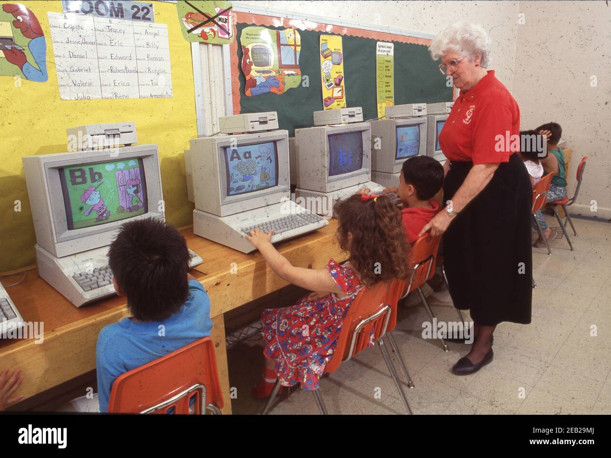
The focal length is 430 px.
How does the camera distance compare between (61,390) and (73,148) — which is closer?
(73,148)

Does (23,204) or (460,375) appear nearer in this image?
(23,204)

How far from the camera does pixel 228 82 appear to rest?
2196 mm

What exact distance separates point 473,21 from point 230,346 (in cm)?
376

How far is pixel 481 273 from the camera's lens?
2.03 meters

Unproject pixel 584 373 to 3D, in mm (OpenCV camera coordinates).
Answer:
(1379, 715, 2111)

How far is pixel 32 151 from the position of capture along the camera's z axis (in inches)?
63.1

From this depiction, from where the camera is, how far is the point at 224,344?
5.04ft

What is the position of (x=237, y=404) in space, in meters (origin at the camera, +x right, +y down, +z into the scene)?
(-0.31, 0.80, 1.95)

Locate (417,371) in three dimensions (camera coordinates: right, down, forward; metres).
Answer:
(0.57, 0.73, 2.18)

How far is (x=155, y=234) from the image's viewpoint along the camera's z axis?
1.10 meters

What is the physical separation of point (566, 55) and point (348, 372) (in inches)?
168

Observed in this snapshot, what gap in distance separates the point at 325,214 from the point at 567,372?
1440mm

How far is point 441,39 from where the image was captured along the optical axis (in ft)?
6.05

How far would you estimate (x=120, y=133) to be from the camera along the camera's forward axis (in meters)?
1.47

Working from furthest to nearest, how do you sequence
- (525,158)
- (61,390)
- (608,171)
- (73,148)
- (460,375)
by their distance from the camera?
(608,171), (525,158), (460,375), (61,390), (73,148)

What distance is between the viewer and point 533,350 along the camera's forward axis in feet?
7.63

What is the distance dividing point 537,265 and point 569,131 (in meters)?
2.03

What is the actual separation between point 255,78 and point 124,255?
1525 mm

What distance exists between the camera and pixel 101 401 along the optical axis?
3.52ft

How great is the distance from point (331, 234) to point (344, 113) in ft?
2.41

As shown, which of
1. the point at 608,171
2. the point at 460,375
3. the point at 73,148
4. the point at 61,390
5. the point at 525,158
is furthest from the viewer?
the point at 608,171

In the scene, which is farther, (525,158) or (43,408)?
(525,158)
